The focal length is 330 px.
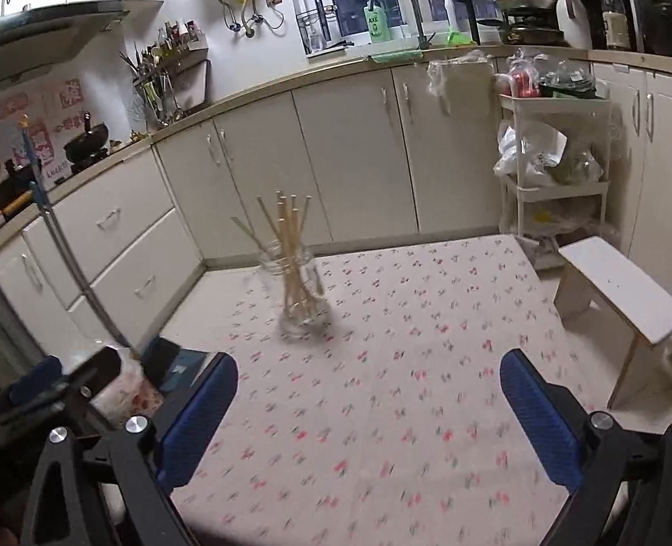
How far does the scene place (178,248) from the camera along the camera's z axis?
57.74 inches

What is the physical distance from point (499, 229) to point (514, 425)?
96.9 centimetres

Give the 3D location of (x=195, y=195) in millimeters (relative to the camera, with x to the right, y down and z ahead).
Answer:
(-670, -361, 1408)

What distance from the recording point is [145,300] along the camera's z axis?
122.6cm

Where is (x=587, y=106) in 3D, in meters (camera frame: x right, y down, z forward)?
(0.669, -0.456, 0.596)

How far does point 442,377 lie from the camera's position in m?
0.337

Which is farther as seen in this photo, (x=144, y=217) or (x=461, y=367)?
(x=144, y=217)

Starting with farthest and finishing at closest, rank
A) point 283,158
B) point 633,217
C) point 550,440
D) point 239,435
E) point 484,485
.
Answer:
point 283,158
point 633,217
point 239,435
point 484,485
point 550,440

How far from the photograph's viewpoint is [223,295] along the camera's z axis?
136.2cm

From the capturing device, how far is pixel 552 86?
625 millimetres

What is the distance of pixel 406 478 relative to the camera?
0.251 m

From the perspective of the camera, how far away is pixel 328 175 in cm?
120.0

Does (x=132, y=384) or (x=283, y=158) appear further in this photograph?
(x=283, y=158)

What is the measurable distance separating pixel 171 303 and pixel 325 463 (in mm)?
1334

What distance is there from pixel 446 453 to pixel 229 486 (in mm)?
226

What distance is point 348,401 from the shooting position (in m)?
0.347

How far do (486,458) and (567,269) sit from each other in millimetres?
633

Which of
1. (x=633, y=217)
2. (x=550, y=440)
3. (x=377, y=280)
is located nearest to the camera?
(x=550, y=440)

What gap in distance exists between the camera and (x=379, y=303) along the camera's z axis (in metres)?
0.472

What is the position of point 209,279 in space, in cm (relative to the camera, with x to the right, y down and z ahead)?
(-62.8, 3.3, 153.2)

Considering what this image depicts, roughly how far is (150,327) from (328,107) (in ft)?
3.742

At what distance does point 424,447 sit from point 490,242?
36.6 centimetres

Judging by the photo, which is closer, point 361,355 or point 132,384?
point 361,355
